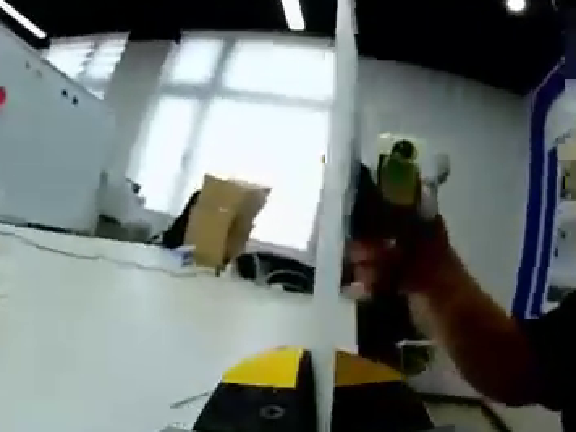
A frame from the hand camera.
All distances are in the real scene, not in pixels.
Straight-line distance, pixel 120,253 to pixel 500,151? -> About 2.65 meters.
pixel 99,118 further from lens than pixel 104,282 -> Yes.
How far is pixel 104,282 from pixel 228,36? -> About 2.79 meters.
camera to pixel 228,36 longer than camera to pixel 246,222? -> Yes.
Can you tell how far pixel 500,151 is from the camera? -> About 2.30 meters.
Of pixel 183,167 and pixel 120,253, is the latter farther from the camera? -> No.
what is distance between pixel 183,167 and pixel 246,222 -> About 1.20 meters.
